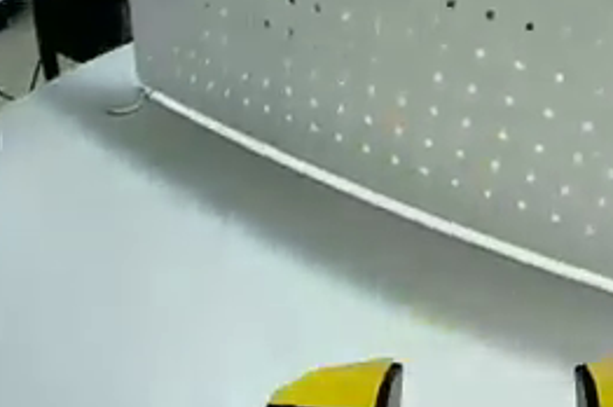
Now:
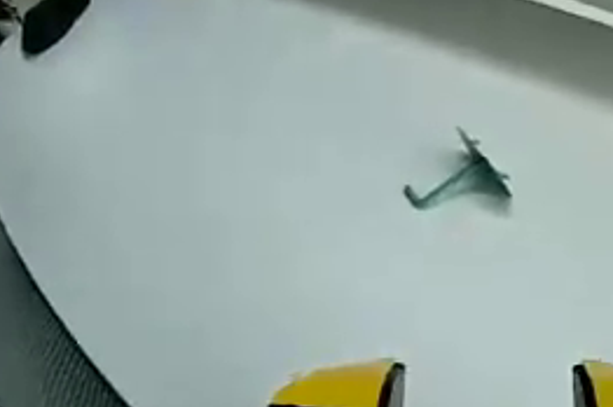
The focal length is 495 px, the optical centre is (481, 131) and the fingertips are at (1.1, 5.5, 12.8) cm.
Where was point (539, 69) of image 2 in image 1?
[410, 289]
